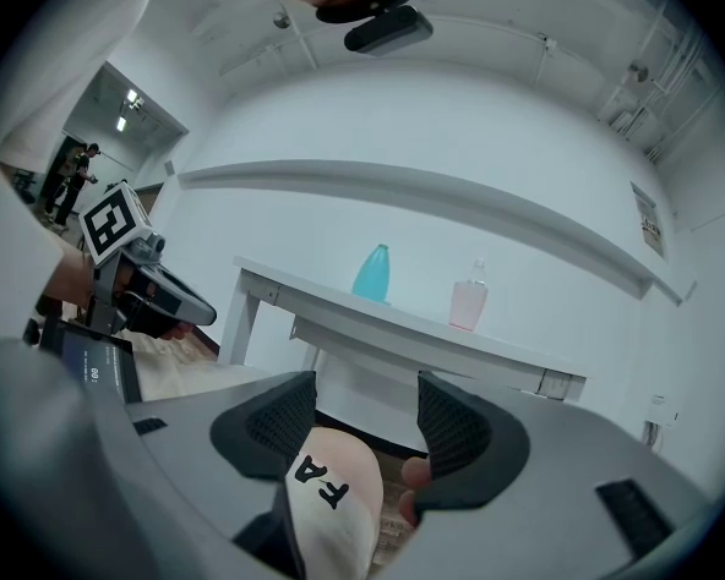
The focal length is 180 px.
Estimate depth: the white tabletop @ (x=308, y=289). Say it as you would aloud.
thirteen inches
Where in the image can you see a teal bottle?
(x=374, y=273)
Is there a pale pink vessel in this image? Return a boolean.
true
